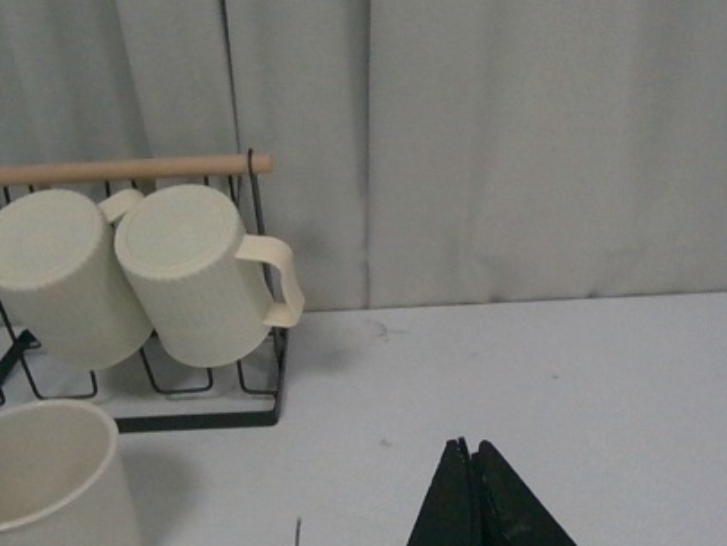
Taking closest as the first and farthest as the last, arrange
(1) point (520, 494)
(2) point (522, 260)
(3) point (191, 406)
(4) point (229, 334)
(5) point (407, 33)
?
(1) point (520, 494)
(4) point (229, 334)
(5) point (407, 33)
(3) point (191, 406)
(2) point (522, 260)

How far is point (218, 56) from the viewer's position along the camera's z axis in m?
0.489

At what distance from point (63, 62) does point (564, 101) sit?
1.161 feet

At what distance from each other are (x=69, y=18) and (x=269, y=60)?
0.133 m

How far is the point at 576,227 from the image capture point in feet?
1.947

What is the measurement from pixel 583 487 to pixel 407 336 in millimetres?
205

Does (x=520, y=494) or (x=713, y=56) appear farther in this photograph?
(x=713, y=56)

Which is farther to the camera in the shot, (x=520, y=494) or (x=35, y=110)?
(x=35, y=110)

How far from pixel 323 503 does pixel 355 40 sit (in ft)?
1.019

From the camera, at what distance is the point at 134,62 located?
490 mm

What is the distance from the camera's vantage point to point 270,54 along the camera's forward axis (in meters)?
0.496

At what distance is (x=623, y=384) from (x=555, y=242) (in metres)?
0.133

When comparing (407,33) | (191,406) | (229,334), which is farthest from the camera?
(191,406)

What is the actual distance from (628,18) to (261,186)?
293mm

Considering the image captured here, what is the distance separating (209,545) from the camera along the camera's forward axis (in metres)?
0.418

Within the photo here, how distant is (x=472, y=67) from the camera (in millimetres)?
507

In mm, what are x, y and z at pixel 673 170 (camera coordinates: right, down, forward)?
(246, -81, 562)

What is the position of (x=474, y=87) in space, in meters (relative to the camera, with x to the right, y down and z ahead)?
(0.080, -0.133, 0.515)

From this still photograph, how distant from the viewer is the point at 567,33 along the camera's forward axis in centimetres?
50.1

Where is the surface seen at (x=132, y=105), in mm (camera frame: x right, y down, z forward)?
(-165, -119, 519)

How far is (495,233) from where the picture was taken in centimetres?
59.4

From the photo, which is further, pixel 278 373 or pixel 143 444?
pixel 278 373

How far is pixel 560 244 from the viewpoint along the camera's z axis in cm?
60.3
